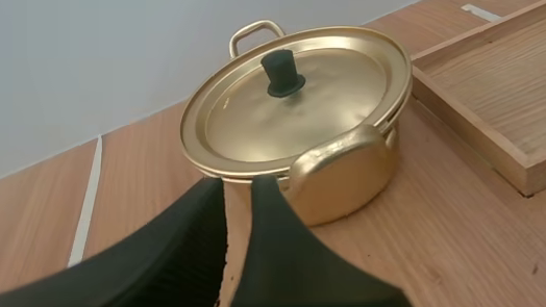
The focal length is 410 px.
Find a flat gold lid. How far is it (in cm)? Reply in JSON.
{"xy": [295, 93], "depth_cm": 27.7}
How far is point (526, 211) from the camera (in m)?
0.238
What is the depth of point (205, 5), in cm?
45.0
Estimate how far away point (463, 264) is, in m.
0.225
